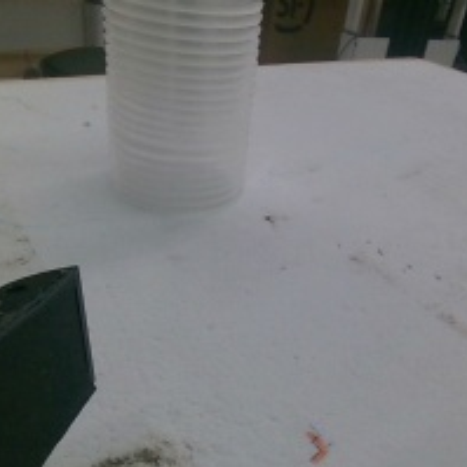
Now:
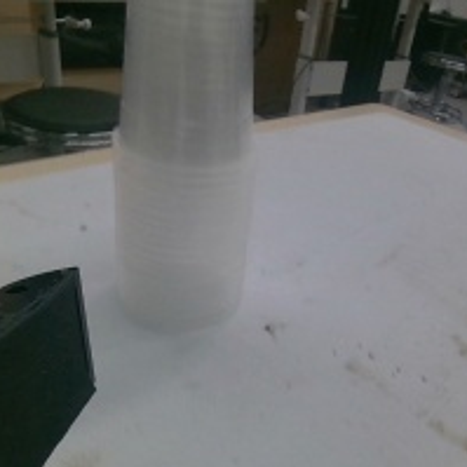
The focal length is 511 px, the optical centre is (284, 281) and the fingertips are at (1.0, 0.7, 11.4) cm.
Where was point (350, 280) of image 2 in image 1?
[366, 188]
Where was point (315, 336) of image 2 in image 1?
[320, 230]
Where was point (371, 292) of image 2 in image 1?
[388, 199]
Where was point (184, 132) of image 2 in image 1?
out of view
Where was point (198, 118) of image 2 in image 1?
out of view
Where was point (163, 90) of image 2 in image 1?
out of view
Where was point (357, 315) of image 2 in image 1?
[370, 217]
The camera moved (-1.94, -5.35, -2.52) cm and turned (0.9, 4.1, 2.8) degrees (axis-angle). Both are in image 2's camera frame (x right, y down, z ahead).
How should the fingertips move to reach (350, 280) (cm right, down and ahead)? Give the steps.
In image 1: (366, 188)
Lens distortion: small
With the camera's turn undone = (366, 188) rotated by (-0.9, -4.1, -2.8) degrees = (324, 194)
Parallax in y = 194 - 280 = -86 px
Pixels from centre = 194 - 281 = -87 px
Depth = (focal length * move down - pixels from centre * move ahead) / parallax = (511 * (-5.35) - (-87) * (-2.52)) / (-86) = (-2733.85 - 219.24) / (-86) = -2953.09 / (-86) = 34.3 cm
Right of the camera = (x - centre x) * depth / focal length = (350 - 284) * 34.3 / 511 = 4.4 cm
Down from the camera = (y - centre y) * depth / focal length = (280 - 281) * 34.3 / 511 = -0.1 cm
From the fingertips = (right, down, depth) - fingertips = (4.4, -0.1, 34.3) - (1.0, 0.7, 11.4) = (3.4, -0.8, 22.9) cm
Between the fingers? no
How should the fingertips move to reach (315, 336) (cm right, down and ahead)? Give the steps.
In image 1: (320, 230)
Lens distortion: small
With the camera's turn undone = (320, 230) rotated by (-0.9, -4.1, -2.8) degrees = (281, 237)
Parallax in y = 237 - 336 = -99 px
Pixels from centre = 237 - 281 = -44 px
Depth = (focal length * move down - pixels from centre * move ahead) / parallax = (511 * (-5.35) - (-44) * (-2.52)) / (-99) = (-2733.85 - 110.88) / (-99) = -2844.73 / (-99) = 28.7 cm
Right of the camera = (x - centre x) * depth / focal length = (315 - 284) * 28.7 / 511 = 1.7 cm
Down from the camera = (y - centre y) * depth / focal length = (336 - 281) * 28.7 / 511 = 3.1 cm
From the fingertips = (right, down, depth) - fingertips = (1.7, 3.1, 28.7) - (1.0, 0.7, 11.4) = (0.7, 2.4, 17.3) cm
Between the fingers? no
